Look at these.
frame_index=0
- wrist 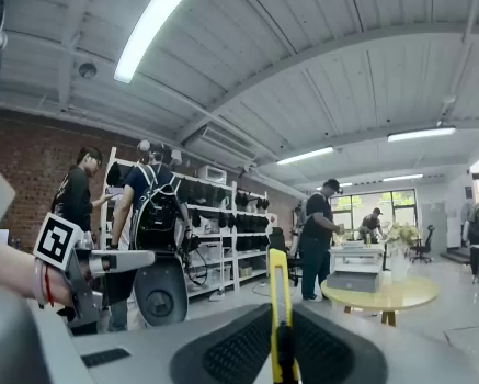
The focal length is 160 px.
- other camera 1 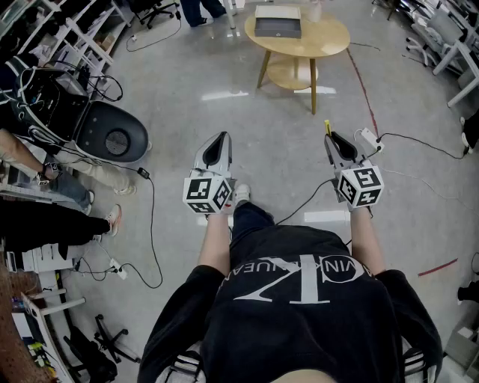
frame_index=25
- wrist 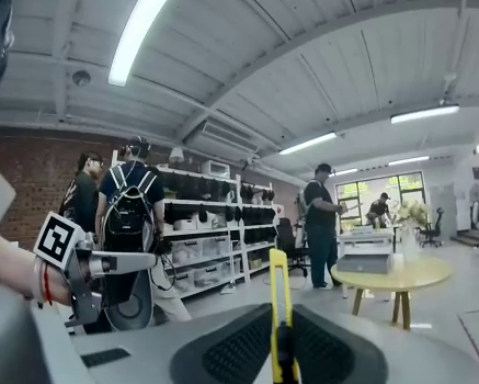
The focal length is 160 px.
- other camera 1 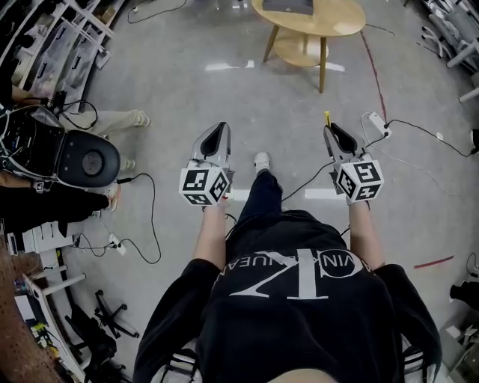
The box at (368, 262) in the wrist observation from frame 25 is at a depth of 1.8 feet.
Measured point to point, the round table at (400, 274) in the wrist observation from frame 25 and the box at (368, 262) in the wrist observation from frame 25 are 0.5 feet apart.
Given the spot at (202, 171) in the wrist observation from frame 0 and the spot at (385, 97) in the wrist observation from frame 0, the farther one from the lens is the spot at (202, 171) in the wrist observation from frame 0.
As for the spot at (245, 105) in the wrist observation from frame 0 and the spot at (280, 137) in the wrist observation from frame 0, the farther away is the spot at (280, 137) in the wrist observation from frame 0.
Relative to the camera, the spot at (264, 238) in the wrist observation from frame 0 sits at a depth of 12.2 feet.
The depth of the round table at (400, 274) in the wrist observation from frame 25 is 1.3 feet.
